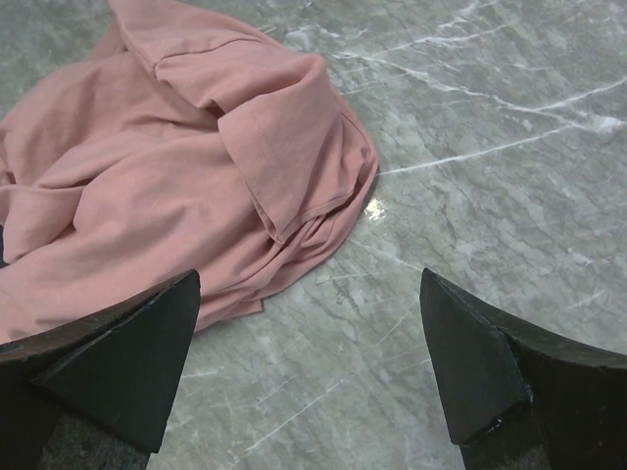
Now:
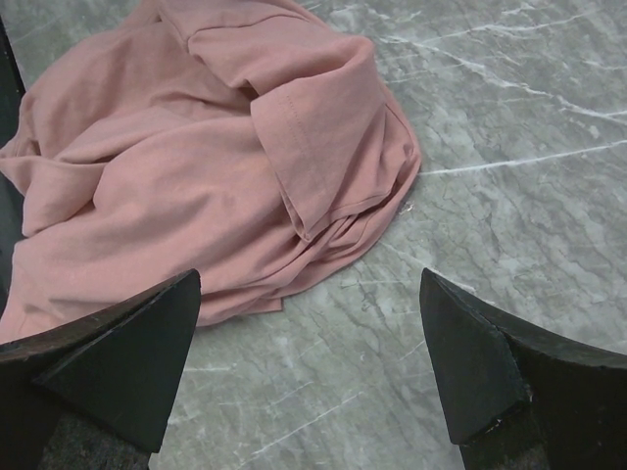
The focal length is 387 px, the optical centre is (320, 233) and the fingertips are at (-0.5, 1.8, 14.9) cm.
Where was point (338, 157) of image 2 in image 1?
[302, 164]
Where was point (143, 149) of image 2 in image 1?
[119, 170]
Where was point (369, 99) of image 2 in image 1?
[326, 109]
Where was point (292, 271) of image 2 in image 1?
[269, 273]
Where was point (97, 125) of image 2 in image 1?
[72, 152]
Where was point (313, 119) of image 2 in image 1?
[276, 131]
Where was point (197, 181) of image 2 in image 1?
[173, 195]
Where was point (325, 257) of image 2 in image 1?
[299, 257]
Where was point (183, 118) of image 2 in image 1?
[155, 139]
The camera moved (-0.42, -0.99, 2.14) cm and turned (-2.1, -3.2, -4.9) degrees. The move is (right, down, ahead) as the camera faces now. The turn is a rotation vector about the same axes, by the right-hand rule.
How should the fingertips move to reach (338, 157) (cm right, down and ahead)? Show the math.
In image 1: (302, 164)
Lens distortion: small
Without the rotation = (302, 164) rotated by (2.1, 3.2, 4.9) degrees = (330, 149)
Parallax in x = 330 - 338 = -8 px, too small to triangulate
Depth ~ 23.6 cm
Right of the camera = (x - centre x) * depth / focal length = (338 - 320) * 23.6 / 387 = 1.1 cm
Down from the camera = (y - centre y) * depth / focal length = (157 - 233) * 23.6 / 387 = -4.6 cm
Offset = (right, down, depth) - fingertips = (1.1, -4.6, 23.6) - (-0.5, 1.8, 14.9) = (1.6, -6.4, 8.7) cm
Between the fingers? no
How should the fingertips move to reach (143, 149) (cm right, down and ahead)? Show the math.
In image 1: (119, 170)
Lens distortion: small
Without the rotation = (119, 170) rotated by (2.1, 3.2, 4.9) degrees = (151, 141)
Parallax in x = 151 - 143 = 8 px, too small to triangulate
Depth ~ 24.1 cm
Right of the camera ~ -11.2 cm
Down from the camera ~ -5.3 cm
Offset = (right, down, depth) - fingertips = (-11.2, -5.3, 24.1) - (-0.5, 1.8, 14.9) = (-10.7, -7.1, 9.2) cm
Between the fingers? no
